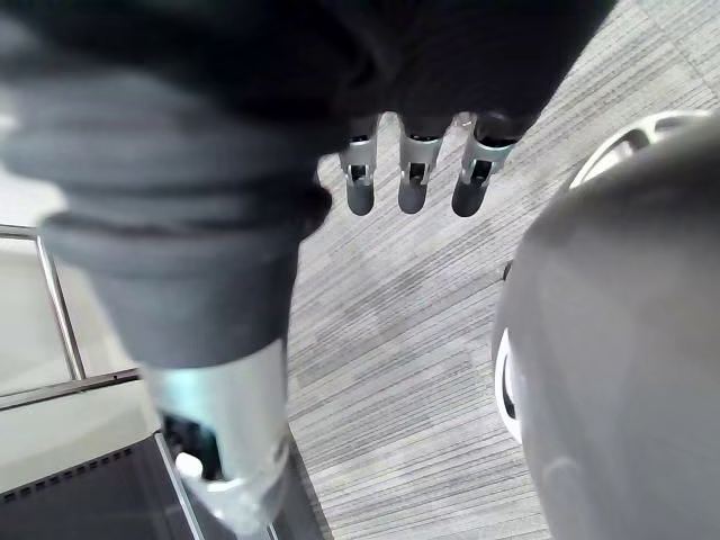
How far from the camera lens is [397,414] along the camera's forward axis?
0.648 meters

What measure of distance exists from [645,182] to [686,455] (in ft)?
0.315

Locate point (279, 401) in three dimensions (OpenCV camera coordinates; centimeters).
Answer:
(-1.6, 2.7, 7.8)

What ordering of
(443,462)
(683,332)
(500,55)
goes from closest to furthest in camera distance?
1. (500,55)
2. (683,332)
3. (443,462)

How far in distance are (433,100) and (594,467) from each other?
13.6 cm

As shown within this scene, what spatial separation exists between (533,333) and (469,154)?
0.282 ft

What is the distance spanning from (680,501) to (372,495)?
686 millimetres

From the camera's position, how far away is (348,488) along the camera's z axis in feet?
2.292

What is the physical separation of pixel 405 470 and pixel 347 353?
0.802ft

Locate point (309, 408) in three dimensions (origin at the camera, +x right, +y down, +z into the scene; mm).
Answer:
(-88, 272, 732)

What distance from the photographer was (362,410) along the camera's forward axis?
0.679 m

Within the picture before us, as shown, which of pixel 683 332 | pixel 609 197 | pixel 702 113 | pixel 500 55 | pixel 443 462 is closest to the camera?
pixel 500 55

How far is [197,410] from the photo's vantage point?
0.069 meters

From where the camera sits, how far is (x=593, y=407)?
0.124 meters

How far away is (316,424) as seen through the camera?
2.382ft

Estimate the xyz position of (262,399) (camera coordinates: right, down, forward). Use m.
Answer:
(-0.019, 0.025, 0.074)

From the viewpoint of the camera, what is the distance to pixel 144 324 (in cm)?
6.1

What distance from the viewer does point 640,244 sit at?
12.0cm

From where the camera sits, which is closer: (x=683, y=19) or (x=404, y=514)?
(x=683, y=19)

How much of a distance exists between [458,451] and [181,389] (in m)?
0.642

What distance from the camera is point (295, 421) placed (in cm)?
75.0

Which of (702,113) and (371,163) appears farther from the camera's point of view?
(702,113)

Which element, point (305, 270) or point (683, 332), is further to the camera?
point (305, 270)
